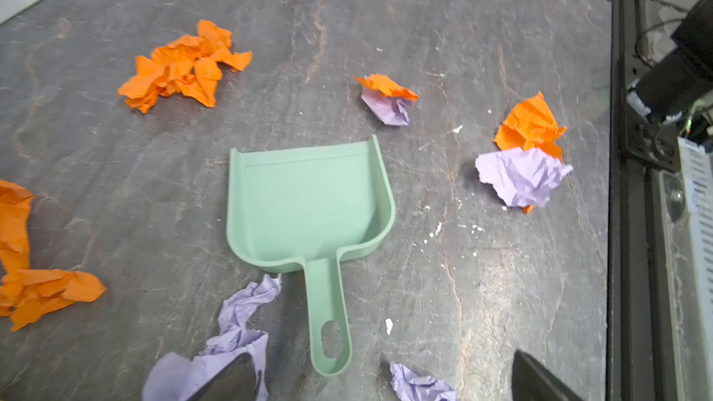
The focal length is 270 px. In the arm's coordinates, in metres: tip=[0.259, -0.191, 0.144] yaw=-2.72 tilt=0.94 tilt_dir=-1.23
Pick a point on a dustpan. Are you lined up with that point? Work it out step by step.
Dustpan: at (311, 200)
Going straight down, the gripper lands at: (364, 362)
Error right in the picture ≈ -0.055 m
Error up in the picture ≈ 0.131 m
Picture right, in the arm's axes = (cos(yaw), sin(yaw)) = (cos(-2.72), sin(-2.72)) = (-0.912, -0.409)
Picture up, in the arm's axes = (-sin(yaw), cos(yaw)) = (0.409, -0.912)
Move = error right × picture right + error up × picture up = -0.055 × (-0.912, -0.409) + 0.131 × (0.409, -0.912) = (0.104, -0.097) m
New position = tip + move = (0.259, -0.191) + (0.104, -0.097) = (0.363, -0.288) m
Length of the move = √(0.104² + (-0.097)²) = 0.142 m
Lined up (within 0.02 m)? 0.142 ≥ 0.02, so no
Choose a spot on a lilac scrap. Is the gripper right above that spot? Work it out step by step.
Lilac scrap: at (523, 175)
Going straight down, the gripper lands at: (364, 362)
Error right in the picture ≈ 0.161 m
Error up in the picture ≈ 0.161 m
Picture right, in the arm's axes = (cos(yaw), sin(yaw)) = (cos(-2.72), sin(-2.72)) = (-0.912, -0.409)
Picture up, in the arm's axes = (-sin(yaw), cos(yaw)) = (0.409, -0.912)
Move = error right × picture right + error up × picture up = 0.161 × (-0.912, -0.409) + 0.161 × (0.409, -0.912) = (-0.081, -0.213) m
New position = tip + move = (0.259, -0.191) + (-0.081, -0.213) = (0.178, -0.404) m
Length of the move = √((-0.081)² + (-0.213)²) = 0.228 m
Lined up (within 0.02 m)? 0.228 ≥ 0.02, so no
